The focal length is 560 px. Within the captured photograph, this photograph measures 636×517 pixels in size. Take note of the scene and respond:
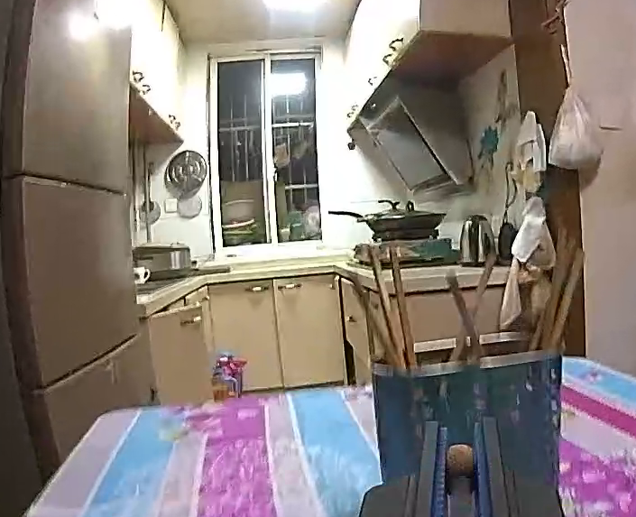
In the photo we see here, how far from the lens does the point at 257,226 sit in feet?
12.47

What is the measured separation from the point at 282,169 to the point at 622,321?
2678 millimetres

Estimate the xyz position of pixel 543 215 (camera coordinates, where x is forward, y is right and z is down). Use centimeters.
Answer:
(165.8, 70.9, -14.4)

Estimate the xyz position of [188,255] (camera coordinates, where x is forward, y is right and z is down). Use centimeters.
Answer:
(321.5, -76.9, -2.1)

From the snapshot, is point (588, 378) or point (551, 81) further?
point (551, 81)

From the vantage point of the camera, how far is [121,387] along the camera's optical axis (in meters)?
1.17

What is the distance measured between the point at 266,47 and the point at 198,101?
1.960 feet

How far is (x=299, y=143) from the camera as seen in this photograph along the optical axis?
383.2 centimetres

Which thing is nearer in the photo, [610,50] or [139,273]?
[610,50]

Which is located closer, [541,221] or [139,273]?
[541,221]

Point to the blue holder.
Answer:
(468,412)

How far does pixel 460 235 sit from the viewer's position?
241.5 cm

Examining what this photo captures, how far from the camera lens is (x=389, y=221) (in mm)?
2487

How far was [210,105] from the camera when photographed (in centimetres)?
367.2

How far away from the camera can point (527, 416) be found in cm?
37.0

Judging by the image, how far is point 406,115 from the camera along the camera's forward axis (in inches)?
97.05

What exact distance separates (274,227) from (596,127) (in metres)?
2.55

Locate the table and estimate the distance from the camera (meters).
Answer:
(243, 489), 0.503 meters

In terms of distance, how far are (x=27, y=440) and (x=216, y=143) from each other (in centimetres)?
308.4
